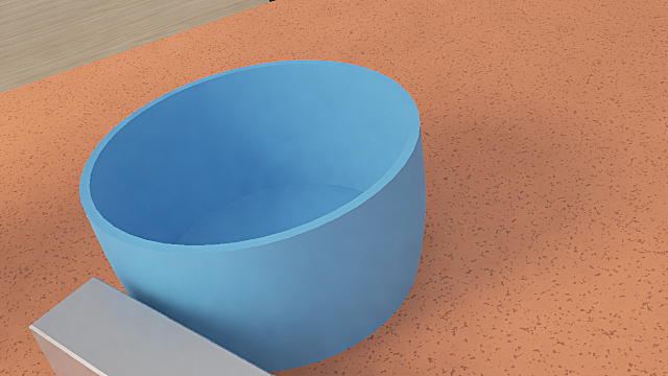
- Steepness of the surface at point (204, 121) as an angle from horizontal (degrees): 88
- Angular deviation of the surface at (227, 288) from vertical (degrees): 1
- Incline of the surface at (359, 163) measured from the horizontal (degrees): 80
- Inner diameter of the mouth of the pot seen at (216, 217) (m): 0.114
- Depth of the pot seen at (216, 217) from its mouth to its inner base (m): 0.057
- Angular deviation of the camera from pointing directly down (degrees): 55
